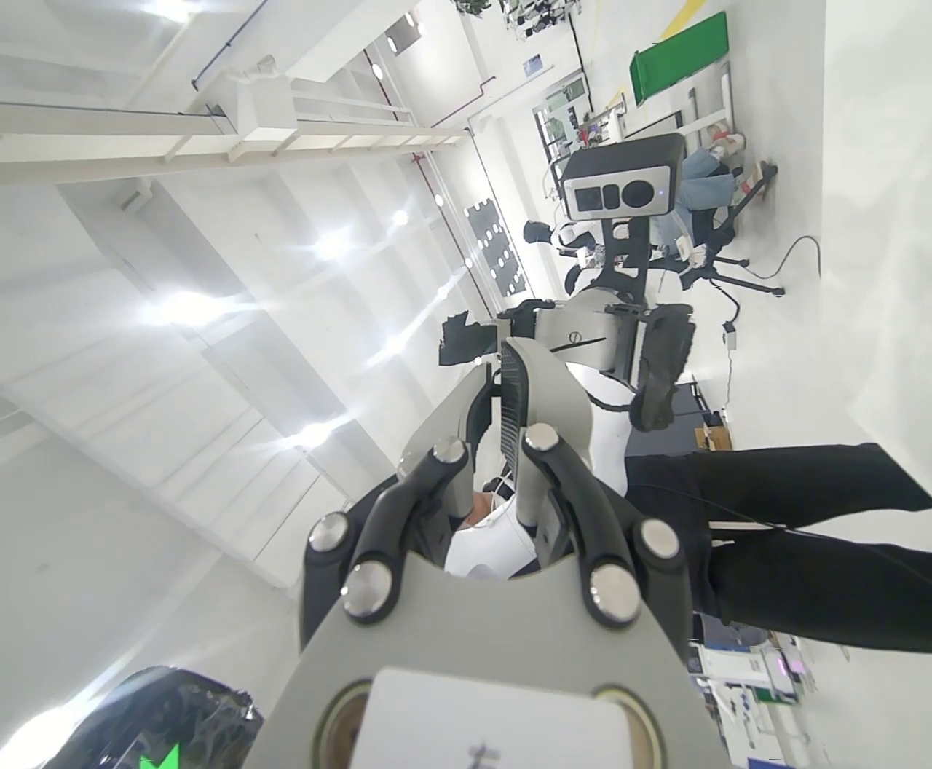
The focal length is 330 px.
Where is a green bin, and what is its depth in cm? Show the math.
Pixel: (700, 44)
Endpoints: (668, 38), (690, 75)
Size in pixels = sqrt((690 - 668)^2 + (75 - 38)^2) = 43 px
Actual size: about 22.6 cm
Depth = focal length * actual size / size in pixels = 330 * 22.6 / 43 = 173.4 cm
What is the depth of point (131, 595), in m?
3.324
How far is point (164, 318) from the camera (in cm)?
390.7
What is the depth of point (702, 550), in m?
0.687
